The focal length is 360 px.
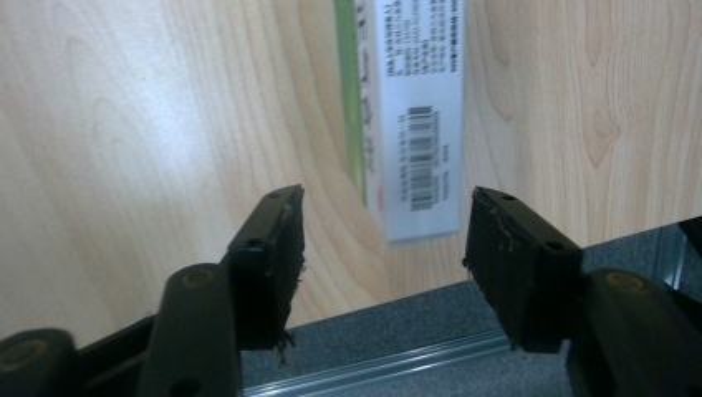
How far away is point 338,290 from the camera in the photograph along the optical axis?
0.25 meters

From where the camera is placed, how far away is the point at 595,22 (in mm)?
215

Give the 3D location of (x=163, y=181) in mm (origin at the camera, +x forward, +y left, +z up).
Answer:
(204, 107, 10)

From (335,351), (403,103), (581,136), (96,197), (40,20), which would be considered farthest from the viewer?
(335,351)

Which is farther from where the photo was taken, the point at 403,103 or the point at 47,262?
the point at 47,262

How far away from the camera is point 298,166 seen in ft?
0.70

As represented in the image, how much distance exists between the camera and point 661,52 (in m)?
0.23

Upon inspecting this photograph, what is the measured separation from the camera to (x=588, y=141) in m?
0.24

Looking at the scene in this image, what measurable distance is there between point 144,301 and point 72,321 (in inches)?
1.77

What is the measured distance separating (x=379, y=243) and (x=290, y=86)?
114 millimetres

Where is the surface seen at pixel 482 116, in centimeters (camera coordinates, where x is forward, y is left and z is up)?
(22.4, -8.2, 5.1)

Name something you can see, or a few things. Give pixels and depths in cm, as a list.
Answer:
- small white-and-green cardboard box [409,116]: 12.3 cm

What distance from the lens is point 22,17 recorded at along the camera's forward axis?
170 mm

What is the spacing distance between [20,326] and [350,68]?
0.816 feet

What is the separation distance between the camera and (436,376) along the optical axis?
118.6 centimetres

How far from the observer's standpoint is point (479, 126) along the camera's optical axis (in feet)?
0.74

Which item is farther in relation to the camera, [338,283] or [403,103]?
[338,283]

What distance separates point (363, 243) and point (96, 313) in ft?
0.57
